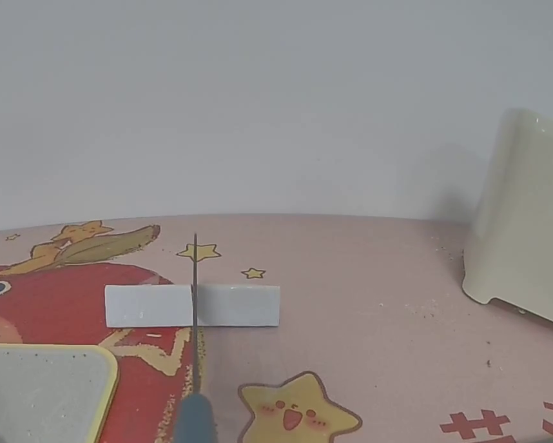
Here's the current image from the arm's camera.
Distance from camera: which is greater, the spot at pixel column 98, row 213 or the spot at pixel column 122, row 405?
spot at pixel column 98, row 213
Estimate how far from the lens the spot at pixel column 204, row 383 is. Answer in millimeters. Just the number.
153
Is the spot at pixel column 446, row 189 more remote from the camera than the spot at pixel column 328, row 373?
Yes
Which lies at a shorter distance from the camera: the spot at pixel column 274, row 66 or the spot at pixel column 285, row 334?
spot at pixel column 285, row 334
